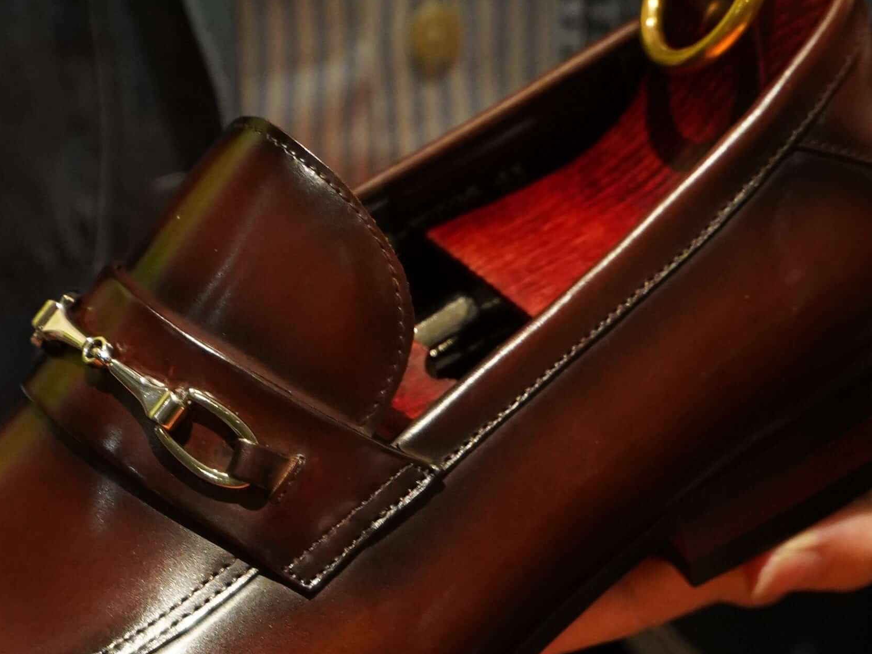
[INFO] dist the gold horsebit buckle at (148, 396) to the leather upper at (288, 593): 0.043 m
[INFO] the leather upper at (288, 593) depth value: 0.562 m
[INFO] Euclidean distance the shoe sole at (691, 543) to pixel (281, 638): 0.104 m
